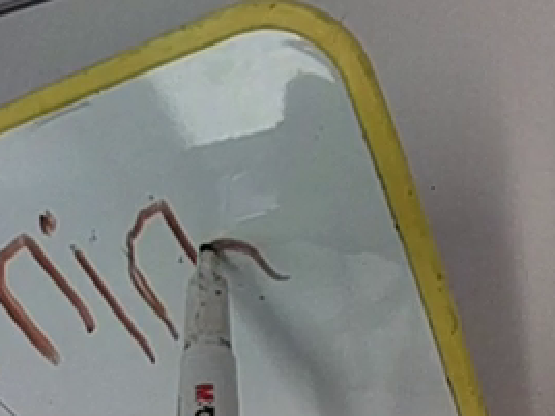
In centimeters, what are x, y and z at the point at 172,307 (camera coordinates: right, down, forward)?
(-2.3, 2.3, 16.0)

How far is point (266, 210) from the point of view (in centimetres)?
14.7

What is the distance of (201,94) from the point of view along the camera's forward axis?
0.14 meters

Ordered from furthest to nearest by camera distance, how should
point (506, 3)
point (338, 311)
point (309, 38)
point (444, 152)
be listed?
1. point (506, 3)
2. point (444, 152)
3. point (338, 311)
4. point (309, 38)

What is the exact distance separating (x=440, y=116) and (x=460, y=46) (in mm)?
52

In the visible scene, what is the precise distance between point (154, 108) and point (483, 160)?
228 mm

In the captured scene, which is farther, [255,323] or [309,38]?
[255,323]

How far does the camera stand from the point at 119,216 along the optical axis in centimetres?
15.3

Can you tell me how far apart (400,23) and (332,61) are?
0.30m

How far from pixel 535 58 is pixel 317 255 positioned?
0.26m

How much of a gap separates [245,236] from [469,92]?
0.806 feet

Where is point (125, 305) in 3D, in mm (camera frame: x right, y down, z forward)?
(-35, 23, 162)

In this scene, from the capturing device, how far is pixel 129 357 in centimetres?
16.8

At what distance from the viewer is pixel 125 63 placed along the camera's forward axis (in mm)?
139

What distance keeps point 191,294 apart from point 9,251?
5.3 cm

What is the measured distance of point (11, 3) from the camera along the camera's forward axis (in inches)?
27.23

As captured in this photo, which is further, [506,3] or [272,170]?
[506,3]

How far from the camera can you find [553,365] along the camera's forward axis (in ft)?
0.87

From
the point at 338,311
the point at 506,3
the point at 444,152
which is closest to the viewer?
the point at 338,311

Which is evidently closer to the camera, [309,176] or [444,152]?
[309,176]

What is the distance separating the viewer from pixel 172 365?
16.6 centimetres

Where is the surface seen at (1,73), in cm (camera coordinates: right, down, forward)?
(-23.6, -11.4, 57.2)

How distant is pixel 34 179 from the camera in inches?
6.05
